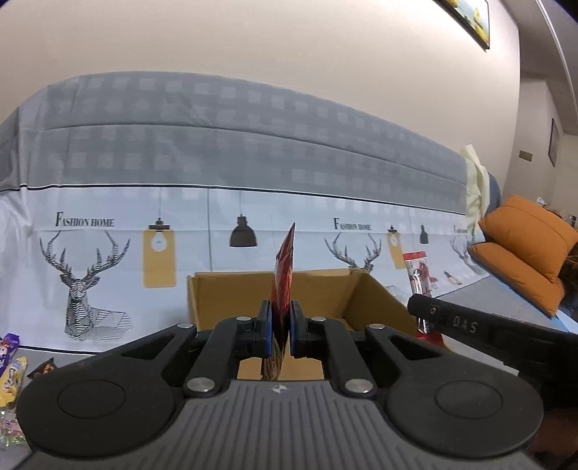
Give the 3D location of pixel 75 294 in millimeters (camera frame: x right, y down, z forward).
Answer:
(-351, 90, 355)

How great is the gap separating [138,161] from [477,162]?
1.340 m

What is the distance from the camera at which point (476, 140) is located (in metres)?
1.098

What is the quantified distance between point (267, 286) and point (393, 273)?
1.484ft

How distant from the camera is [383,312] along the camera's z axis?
15.55 inches

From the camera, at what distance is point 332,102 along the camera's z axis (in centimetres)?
63.5

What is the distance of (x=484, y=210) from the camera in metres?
1.052

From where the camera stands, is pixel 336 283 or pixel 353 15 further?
pixel 353 15

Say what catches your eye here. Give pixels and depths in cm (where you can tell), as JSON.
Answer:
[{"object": "cloth", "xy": [202, 231], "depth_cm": 51.0}, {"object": "flat red packet", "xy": [285, 268]}, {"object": "open cardboard box", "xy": [231, 296], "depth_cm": 36.9}]

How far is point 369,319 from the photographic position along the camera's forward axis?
0.421 m

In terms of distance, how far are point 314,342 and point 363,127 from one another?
2.357ft

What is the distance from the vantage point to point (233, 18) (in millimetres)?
558

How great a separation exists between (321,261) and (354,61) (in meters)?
0.674

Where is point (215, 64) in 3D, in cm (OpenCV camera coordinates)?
(-17.9, -47.6, 59.8)

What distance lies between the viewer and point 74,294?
354mm

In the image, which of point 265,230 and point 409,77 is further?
point 409,77

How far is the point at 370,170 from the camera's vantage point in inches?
27.98

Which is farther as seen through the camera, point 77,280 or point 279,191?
point 279,191
